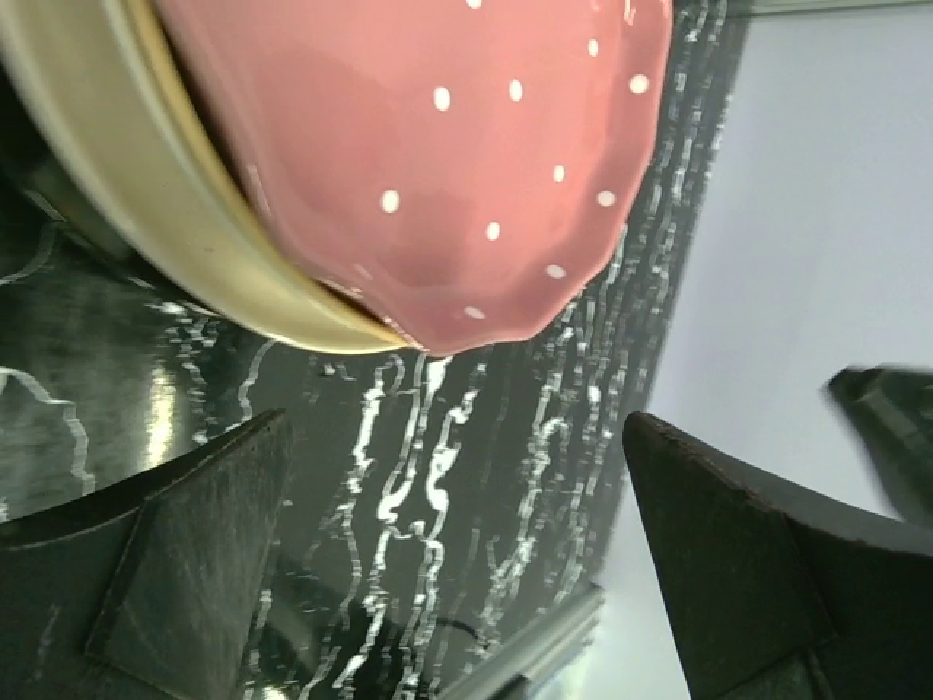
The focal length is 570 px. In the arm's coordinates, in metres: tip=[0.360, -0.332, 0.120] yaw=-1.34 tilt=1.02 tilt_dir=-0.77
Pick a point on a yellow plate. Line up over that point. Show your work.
Yellow plate: at (89, 64)
Spot straight below the gripper: (222, 337)
Error right in the image ≈ -0.052 m
Error up in the image ≈ 0.084 m
Image right, in the arm's axes = (cos(yaw), sin(yaw)) = (cos(-1.34), sin(-1.34)) = (0.229, -0.973)
Image up, in the arm's axes = (-sin(yaw), cos(yaw)) = (0.973, 0.229)
Move = error right * image right + error up * image up = -0.052 * (0.229, -0.973) + 0.084 * (0.973, 0.229) = (0.070, 0.070) m
Goal = tip + move = (0.360, -0.332) + (0.070, 0.070) = (0.430, -0.262) m
Distance to move = sqrt(0.070^2 + 0.070^2) = 0.099 m
Already lined up (within 0.02 m)? 0.099 >= 0.02, so no
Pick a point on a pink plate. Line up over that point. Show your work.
Pink plate: at (442, 156)
Spot straight below the gripper: (222, 337)
Error right in the image ≈ 0.032 m
Error up in the image ≈ 0.065 m
Image right, in the arm's axes = (cos(yaw), sin(yaw)) = (cos(-1.34), sin(-1.34)) = (0.229, -0.973)
Image up, in the arm's axes = (-sin(yaw), cos(yaw)) = (0.973, 0.229)
Move = error right * image right + error up * image up = 0.032 * (0.229, -0.973) + 0.065 * (0.973, 0.229) = (0.071, -0.016) m
Goal = tip + move = (0.360, -0.332) + (0.071, -0.016) = (0.431, -0.348) m
Distance to move = sqrt(0.071^2 + (-0.016)^2) = 0.073 m
Already lined up (within 0.02 m)? 0.073 >= 0.02, so no
